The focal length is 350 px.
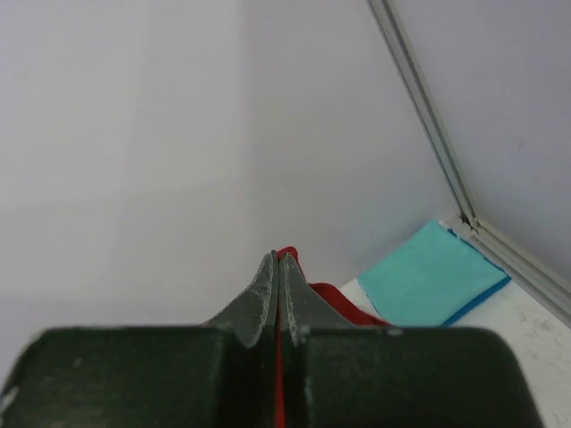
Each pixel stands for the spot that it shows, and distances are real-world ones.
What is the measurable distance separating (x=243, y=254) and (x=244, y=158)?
22.1cm

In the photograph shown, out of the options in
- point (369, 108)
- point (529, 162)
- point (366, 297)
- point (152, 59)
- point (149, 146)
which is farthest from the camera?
point (366, 297)

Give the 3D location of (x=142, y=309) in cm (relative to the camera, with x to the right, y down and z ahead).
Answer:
(-31.7, 21.3, 77.8)

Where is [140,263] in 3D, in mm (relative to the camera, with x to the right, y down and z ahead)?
(-296, 101, 717)

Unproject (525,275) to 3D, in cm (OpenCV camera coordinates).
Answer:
(45.9, 11.6, 65.4)

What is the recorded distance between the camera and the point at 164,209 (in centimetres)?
67.0

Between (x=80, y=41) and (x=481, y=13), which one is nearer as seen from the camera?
(x=481, y=13)

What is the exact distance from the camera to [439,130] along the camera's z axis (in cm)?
68.1

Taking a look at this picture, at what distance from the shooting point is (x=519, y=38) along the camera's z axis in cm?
37.2

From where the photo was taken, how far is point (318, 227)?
0.764 meters

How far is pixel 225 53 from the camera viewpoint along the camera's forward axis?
557 millimetres

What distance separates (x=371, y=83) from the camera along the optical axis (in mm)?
629

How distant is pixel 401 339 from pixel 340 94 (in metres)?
0.642

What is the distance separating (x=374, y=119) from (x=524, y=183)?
273 millimetres

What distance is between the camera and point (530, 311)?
0.590 m

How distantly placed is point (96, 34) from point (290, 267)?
0.555m

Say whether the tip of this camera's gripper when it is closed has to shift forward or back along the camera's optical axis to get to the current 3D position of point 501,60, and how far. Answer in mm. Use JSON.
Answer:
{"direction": "forward", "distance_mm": 266}

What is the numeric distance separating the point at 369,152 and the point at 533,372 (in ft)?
1.495

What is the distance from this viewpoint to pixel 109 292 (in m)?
0.738

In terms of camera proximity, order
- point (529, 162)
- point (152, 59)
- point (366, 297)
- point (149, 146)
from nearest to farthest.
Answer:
point (529, 162), point (152, 59), point (149, 146), point (366, 297)

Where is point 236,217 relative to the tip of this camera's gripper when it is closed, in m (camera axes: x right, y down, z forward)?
(-0.093, -0.016, 0.561)

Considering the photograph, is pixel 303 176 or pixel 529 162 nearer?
pixel 529 162

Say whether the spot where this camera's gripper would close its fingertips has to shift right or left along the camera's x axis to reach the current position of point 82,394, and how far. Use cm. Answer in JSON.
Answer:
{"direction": "left", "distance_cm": 1.6}

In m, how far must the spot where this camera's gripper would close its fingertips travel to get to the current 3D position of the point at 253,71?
0.505

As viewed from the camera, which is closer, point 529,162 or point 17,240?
point 529,162

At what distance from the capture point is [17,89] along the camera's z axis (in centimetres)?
52.6
